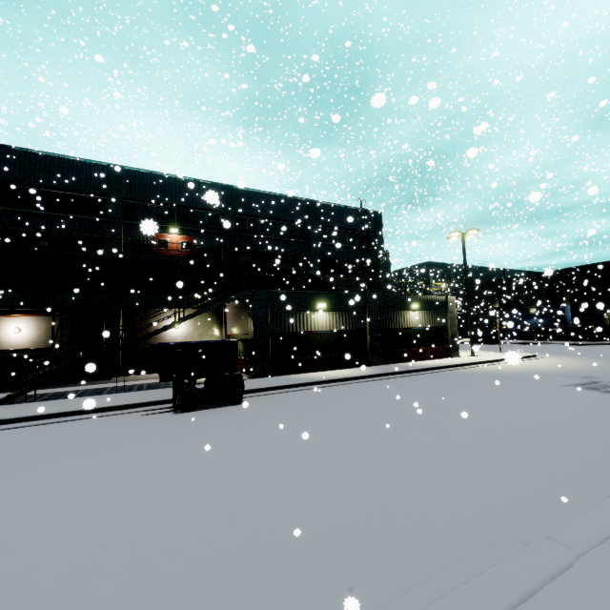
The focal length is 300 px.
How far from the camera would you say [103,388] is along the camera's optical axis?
53.2ft

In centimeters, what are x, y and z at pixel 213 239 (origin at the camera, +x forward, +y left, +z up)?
(2475, 746, 530)

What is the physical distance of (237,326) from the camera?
21.2 meters

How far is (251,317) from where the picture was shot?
17500 mm

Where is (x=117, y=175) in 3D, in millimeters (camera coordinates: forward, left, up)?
(21938, 13471, 9289)

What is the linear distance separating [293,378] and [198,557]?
40.5ft

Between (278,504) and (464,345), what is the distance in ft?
141

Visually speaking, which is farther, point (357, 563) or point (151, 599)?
point (357, 563)

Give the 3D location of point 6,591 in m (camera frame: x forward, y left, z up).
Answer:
(3.33, 3.26, -3.13)

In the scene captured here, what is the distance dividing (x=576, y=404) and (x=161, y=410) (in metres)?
14.3

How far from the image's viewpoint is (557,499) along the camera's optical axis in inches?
183

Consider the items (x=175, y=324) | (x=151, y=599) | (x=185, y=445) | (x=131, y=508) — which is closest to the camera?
(x=151, y=599)

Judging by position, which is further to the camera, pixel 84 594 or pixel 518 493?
pixel 518 493

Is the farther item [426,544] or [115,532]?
[115,532]

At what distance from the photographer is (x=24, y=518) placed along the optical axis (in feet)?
15.4

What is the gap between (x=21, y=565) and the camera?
12.1ft

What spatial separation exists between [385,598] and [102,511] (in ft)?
14.4

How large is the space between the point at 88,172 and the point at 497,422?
27.3m

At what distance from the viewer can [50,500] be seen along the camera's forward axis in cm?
519

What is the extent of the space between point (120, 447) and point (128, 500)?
3045 millimetres

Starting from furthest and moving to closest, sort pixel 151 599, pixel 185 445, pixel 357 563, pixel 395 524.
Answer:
1. pixel 185 445
2. pixel 395 524
3. pixel 357 563
4. pixel 151 599

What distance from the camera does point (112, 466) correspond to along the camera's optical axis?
21.3 ft

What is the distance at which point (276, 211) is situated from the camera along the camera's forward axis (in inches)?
1084
